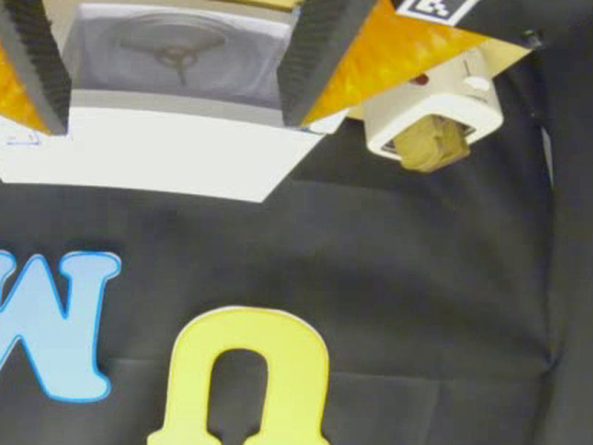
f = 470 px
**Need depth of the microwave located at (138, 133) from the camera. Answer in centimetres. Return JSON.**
{"estimate_cm": 51}

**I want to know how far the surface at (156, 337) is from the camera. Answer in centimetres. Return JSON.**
{"estimate_cm": 78}

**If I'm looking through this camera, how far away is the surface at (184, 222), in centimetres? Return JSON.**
{"estimate_cm": 84}

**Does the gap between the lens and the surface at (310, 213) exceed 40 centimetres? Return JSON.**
{"estimate": true}

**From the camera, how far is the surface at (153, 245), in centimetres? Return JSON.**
{"estimate_cm": 82}

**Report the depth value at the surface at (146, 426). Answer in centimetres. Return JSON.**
{"estimate_cm": 74}

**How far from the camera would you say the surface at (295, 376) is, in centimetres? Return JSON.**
{"estimate_cm": 81}

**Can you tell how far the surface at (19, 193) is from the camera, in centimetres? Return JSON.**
{"estimate_cm": 79}

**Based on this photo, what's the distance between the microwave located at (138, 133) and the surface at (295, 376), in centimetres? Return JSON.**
{"estimate_cm": 57}

